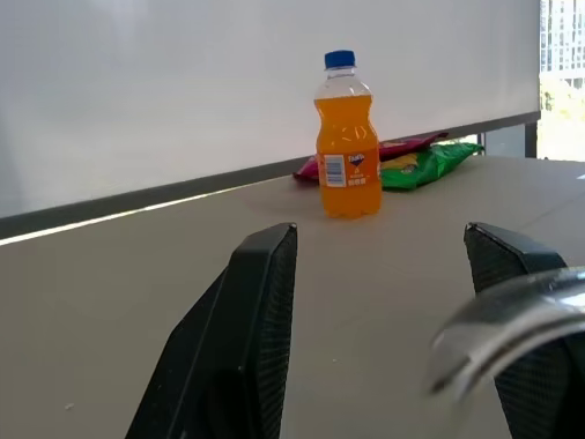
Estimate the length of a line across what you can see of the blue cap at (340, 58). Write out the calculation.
Physical span ≈ 2.7 cm
Edge pixels: (325, 61), (353, 57)
Span in the image = √((353 − 325)² + (61 − 57)²) = 28 px
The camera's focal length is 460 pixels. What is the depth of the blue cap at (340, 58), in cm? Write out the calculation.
Depth = focal length × physical span / span in the image = 460 × 2.7 / 28 = 44.4 cm
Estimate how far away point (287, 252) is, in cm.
8.7
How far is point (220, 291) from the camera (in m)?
0.070
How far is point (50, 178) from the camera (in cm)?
61.8
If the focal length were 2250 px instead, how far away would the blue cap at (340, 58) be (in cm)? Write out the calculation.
Depth = focal length × physical span / span in the image = 2250 × 2.7 / 28 = 217.0 cm
